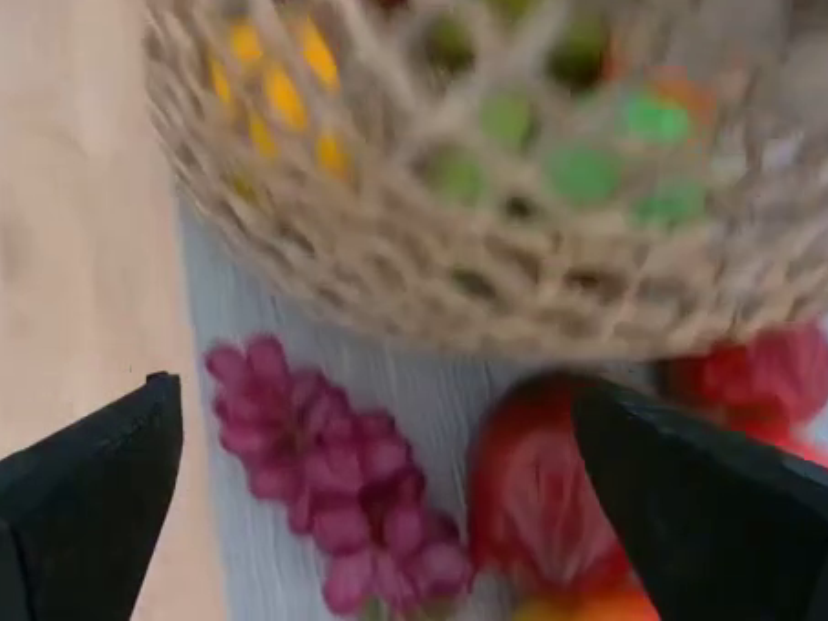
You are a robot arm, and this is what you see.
Prompt: if the hand moves 2.5 inches straight ahead, does it still fall short of the red vegetable at pixel (x=761, y=380)
Return a boolean.
Response: true

Prompt: what sideways move puts the gripper in line with the red vegetable at pixel (x=761, y=380)?
Response: 6.5 inches to the right

